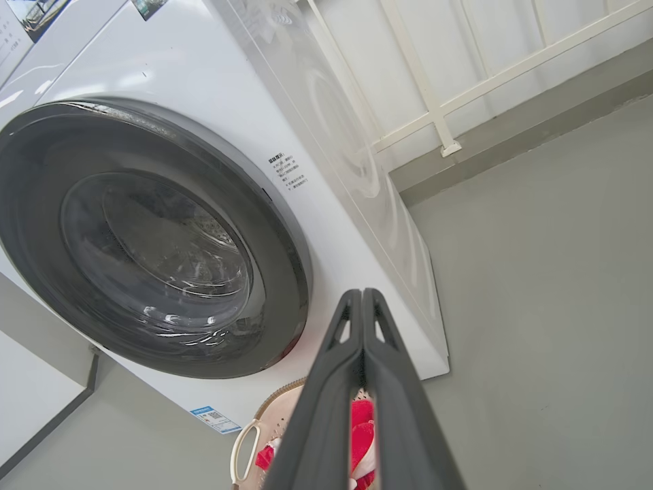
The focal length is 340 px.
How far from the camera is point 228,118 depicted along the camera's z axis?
1.289 ft

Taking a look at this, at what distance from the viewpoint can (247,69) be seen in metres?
0.361

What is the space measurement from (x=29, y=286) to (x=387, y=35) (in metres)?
1.127

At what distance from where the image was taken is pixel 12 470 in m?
1.511

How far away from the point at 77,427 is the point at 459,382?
1.664 m

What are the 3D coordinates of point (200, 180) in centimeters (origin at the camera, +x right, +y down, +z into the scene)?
(-14.4, -7.4, 39.0)

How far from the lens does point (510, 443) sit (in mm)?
454

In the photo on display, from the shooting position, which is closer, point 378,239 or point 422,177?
point 378,239

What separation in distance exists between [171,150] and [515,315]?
2.049ft

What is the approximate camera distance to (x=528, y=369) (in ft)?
1.692

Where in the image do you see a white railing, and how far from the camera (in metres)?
[433,112], 1.099 metres

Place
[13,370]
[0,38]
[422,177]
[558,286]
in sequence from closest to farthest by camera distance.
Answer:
[0,38]
[558,286]
[422,177]
[13,370]

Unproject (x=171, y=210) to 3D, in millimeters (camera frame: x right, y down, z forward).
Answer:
(-234, -52, 516)

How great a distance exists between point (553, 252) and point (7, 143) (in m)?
0.900

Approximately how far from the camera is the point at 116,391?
4.834 feet

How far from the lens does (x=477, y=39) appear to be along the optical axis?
1010 mm

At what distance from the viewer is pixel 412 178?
1163mm

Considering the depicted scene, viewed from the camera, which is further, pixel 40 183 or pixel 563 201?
pixel 563 201
